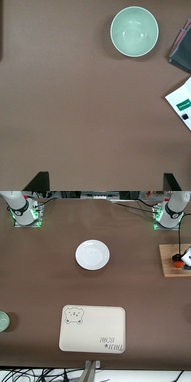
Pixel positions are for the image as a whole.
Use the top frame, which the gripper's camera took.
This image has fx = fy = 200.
**Determine whether the green bowl at pixel (134, 31) is wider than 8.9 cm. (Y/N)**
Y

**Guess how far the green bowl at pixel (134, 31) is from the lens. (Unit: cm)**
52.2

